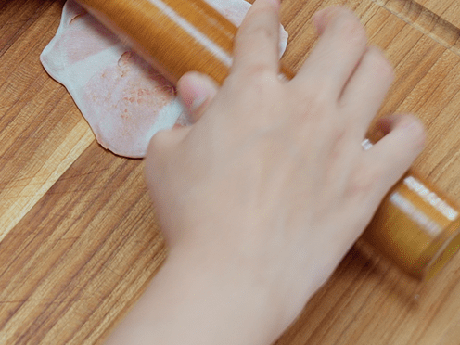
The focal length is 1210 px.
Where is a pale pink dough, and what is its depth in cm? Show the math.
Position in the image: (123, 74)
Opposite edges: (73, 100), (249, 6)
Apparent size = √((249 − 73)² + (100 − 6)²) = 200 px
True size ≈ 9.5 cm
Depth = focal length × true size ÷ apparent size = 1210 × 9.5 ÷ 200 = 57.5 cm
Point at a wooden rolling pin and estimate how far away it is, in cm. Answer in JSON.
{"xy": [210, 50], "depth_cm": 53.3}
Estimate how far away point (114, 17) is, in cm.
55.4
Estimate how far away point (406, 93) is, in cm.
56.2
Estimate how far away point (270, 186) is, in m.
0.487
